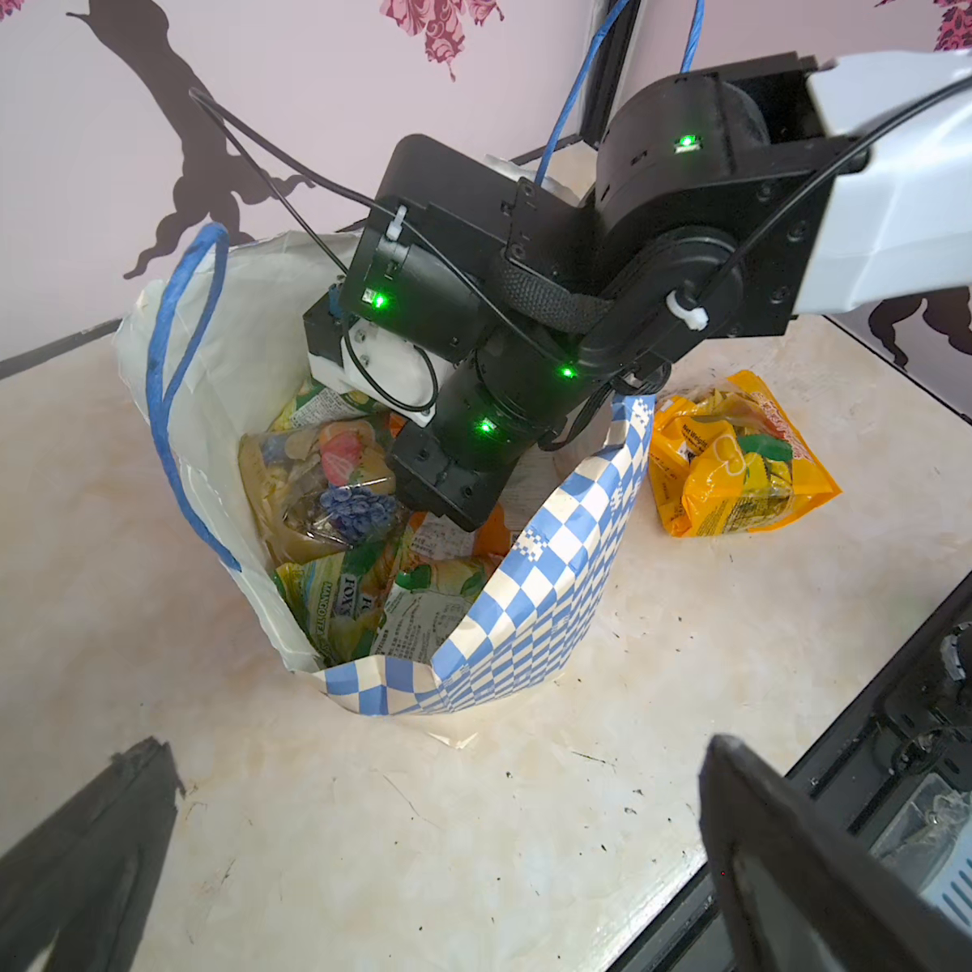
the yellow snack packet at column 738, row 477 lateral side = right
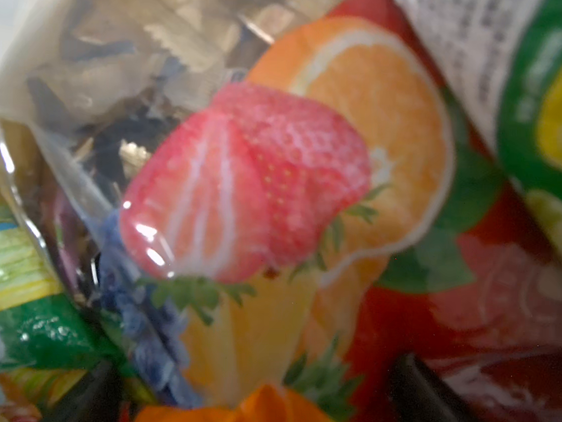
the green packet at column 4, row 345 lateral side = left
